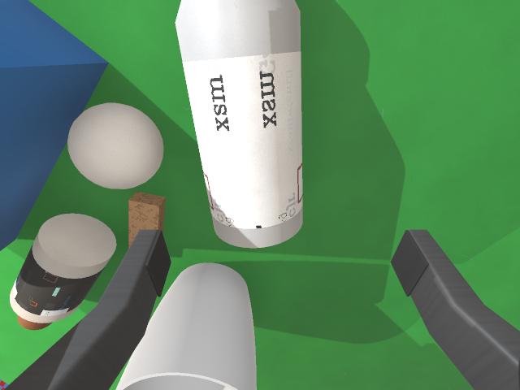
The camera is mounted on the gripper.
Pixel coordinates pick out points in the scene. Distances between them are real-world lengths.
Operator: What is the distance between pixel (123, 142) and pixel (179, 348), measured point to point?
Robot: approx. 13.4 centimeters
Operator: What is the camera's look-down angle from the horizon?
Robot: approx. 63°
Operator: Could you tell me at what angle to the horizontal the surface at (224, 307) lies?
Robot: approx. 84°
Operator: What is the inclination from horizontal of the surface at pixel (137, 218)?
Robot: approx. 0°
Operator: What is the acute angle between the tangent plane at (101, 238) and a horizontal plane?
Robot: approx. 90°
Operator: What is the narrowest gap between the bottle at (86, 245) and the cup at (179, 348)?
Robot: approx. 5.6 centimeters
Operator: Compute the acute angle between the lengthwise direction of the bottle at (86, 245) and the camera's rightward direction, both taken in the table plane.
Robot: approx. 53°
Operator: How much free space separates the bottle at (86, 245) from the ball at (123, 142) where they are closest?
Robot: approx. 6.2 centimeters
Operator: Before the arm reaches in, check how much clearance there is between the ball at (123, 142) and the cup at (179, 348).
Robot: approx. 9.6 centimeters
